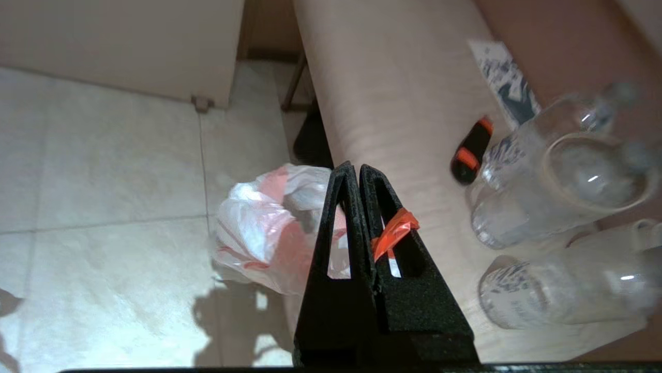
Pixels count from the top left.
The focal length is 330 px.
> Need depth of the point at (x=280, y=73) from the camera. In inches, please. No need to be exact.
40 inches
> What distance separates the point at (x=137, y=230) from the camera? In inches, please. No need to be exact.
27 inches
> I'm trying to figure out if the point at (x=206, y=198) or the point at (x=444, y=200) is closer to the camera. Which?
the point at (x=444, y=200)
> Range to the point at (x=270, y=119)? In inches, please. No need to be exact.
36 inches
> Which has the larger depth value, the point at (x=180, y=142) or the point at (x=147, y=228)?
the point at (x=180, y=142)
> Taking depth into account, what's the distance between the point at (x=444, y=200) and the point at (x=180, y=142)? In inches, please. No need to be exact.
25 inches
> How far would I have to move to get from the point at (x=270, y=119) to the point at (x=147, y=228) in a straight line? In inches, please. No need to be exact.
17 inches
